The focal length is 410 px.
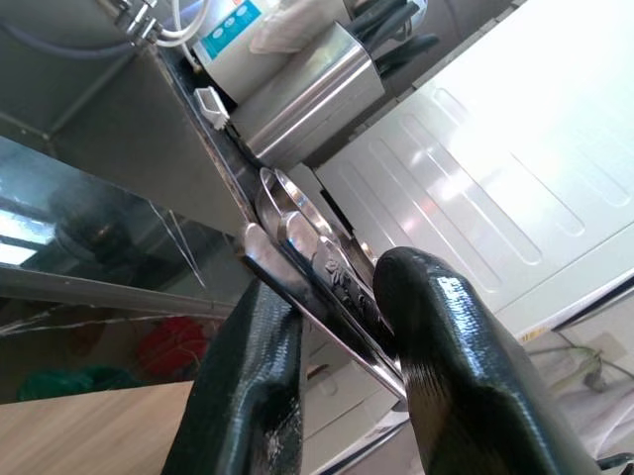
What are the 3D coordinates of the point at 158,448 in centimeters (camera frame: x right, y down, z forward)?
(-22.8, 30.3, 56.3)

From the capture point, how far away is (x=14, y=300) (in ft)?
0.48

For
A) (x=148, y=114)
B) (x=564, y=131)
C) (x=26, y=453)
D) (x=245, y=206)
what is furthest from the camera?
(x=564, y=131)

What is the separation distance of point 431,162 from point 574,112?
277mm

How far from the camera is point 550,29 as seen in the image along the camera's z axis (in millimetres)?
813

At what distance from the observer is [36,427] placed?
299mm

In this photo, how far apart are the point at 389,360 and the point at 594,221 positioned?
0.76 meters

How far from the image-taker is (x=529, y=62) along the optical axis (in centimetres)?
80.9

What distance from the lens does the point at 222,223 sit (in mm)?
452

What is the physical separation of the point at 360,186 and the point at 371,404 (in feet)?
1.44

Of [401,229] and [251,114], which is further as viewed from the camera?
[401,229]

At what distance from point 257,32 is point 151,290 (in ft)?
1.68

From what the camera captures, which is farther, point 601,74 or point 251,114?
point 601,74

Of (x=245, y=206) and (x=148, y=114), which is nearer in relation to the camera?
(x=245, y=206)

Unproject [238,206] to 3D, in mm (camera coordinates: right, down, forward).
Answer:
(-93, -35, 454)

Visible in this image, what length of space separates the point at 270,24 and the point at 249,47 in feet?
0.15

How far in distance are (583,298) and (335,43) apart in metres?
0.58

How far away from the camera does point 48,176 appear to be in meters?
0.18

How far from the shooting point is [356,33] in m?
0.60

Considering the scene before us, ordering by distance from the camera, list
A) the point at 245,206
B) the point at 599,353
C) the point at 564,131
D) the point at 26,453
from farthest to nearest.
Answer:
the point at 599,353, the point at 564,131, the point at 245,206, the point at 26,453

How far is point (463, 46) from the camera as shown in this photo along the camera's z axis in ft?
2.98

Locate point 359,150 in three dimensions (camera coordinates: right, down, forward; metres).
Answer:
(0.089, -0.192, 0.883)

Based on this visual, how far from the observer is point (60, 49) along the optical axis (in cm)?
53.2
